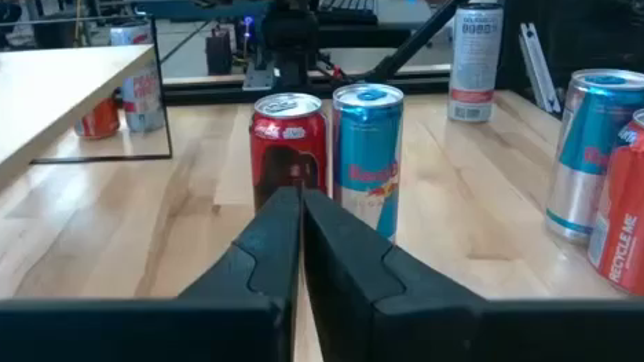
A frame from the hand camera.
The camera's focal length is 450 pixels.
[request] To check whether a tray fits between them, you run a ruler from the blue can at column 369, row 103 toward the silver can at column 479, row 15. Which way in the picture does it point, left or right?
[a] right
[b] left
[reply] a
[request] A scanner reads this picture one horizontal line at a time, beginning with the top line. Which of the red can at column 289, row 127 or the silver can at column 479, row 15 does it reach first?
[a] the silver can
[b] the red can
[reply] a
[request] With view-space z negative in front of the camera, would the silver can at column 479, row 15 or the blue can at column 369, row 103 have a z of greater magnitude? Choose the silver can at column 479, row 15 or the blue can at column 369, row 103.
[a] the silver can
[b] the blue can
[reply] a
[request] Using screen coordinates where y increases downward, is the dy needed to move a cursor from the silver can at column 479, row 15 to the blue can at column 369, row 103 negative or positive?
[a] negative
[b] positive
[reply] b
